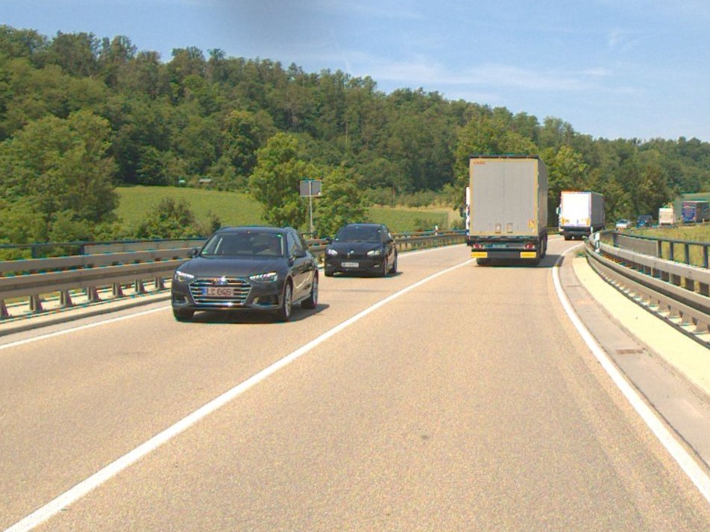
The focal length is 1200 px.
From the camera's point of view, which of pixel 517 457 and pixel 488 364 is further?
pixel 488 364

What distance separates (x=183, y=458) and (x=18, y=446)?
1.31m

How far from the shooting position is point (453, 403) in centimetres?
1057

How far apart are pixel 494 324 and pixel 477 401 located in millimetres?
8412

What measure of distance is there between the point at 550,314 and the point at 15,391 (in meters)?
11.6

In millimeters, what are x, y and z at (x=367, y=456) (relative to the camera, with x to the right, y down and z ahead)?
(89, 1223, 8196)

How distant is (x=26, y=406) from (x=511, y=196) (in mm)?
33531

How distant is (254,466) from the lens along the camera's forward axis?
25.8 ft

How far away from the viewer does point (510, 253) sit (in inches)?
1698

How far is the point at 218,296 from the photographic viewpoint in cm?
1984

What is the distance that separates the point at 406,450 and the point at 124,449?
194cm

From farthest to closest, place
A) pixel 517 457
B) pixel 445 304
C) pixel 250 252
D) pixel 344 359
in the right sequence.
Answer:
pixel 445 304
pixel 250 252
pixel 344 359
pixel 517 457

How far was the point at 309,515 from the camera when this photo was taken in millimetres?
6653

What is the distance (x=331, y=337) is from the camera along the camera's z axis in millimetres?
16733

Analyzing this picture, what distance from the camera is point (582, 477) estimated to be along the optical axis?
7536mm

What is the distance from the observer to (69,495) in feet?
23.5

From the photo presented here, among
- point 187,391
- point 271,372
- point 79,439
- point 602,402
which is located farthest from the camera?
point 271,372

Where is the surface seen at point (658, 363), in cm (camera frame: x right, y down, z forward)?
(348, 107, 1362)

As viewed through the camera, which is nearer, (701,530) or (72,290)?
(701,530)

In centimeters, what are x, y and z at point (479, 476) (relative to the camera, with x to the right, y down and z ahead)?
(78, 125, 751)

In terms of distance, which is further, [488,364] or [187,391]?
[488,364]

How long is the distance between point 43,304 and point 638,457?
14.2m

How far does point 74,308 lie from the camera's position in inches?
837
